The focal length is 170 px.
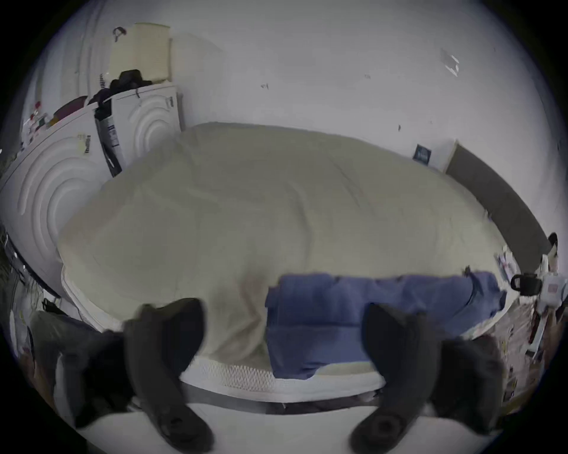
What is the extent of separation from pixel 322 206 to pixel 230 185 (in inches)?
8.79

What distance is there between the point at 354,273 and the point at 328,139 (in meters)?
0.827

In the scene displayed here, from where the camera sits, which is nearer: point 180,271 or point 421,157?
point 180,271

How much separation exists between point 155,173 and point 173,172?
0.246ft

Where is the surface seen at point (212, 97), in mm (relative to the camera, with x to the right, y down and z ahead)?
(-497, -902, 868)

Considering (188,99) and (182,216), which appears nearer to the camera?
(182,216)

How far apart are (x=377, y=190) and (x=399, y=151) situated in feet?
3.125

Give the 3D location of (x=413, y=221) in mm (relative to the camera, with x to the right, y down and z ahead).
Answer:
(362, -17, 383)

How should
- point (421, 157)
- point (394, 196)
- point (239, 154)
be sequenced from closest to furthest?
1. point (394, 196)
2. point (239, 154)
3. point (421, 157)

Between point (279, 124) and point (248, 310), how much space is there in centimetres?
114.4

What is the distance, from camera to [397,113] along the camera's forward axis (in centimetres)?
82.7

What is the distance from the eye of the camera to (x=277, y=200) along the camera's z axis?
1.198 ft

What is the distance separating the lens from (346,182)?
46.4 cm

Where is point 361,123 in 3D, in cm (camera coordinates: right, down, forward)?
(52.7, -72.2, 93.5)

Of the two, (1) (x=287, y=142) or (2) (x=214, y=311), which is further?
(1) (x=287, y=142)

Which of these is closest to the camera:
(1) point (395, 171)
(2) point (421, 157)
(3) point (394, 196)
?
(3) point (394, 196)

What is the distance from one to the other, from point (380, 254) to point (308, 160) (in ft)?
1.279

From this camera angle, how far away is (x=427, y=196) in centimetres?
51.3

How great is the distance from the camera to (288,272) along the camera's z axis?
9.95 inches

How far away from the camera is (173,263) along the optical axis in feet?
0.773

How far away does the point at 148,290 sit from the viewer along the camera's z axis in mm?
196

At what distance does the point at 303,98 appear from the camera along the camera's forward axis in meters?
0.868

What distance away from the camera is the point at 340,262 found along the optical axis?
0.895ft
